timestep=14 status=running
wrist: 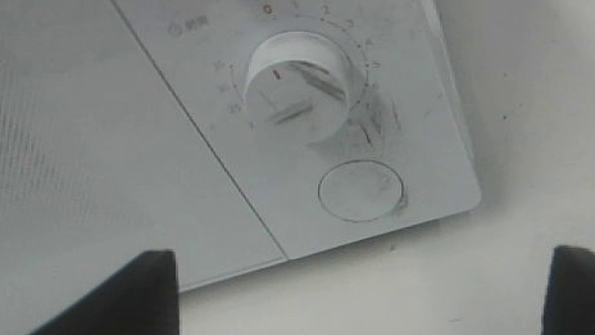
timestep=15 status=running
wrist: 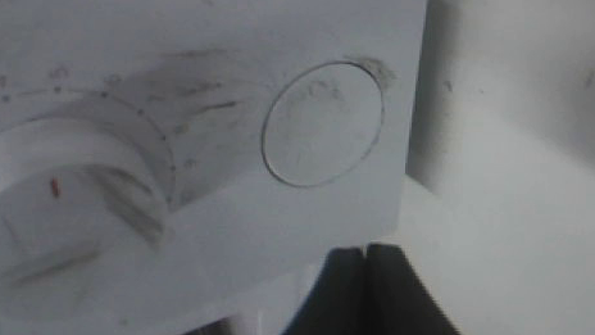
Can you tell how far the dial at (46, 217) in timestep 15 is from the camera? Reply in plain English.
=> Somewhere near 11.2 cm.
